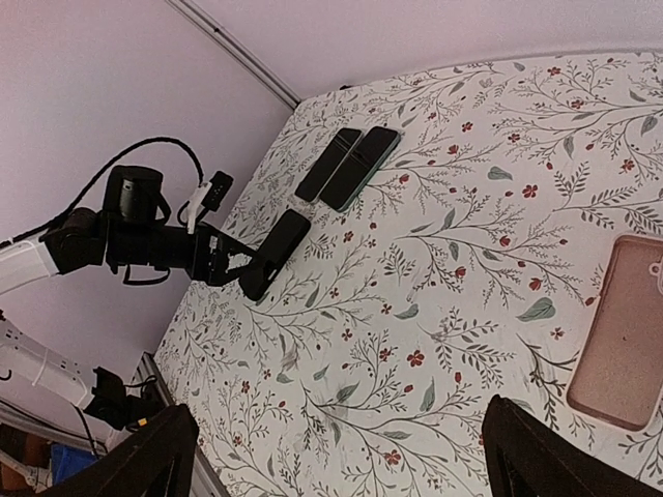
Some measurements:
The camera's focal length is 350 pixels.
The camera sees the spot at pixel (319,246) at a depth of 492 mm.
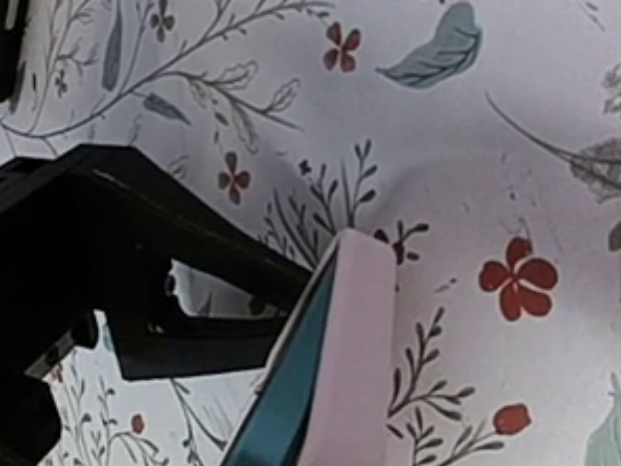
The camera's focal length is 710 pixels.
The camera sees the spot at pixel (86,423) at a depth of 305 mm.
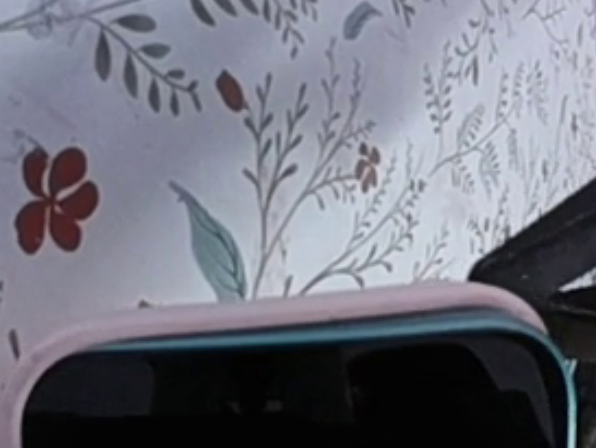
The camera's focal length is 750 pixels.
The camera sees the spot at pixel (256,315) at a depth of 88 mm.
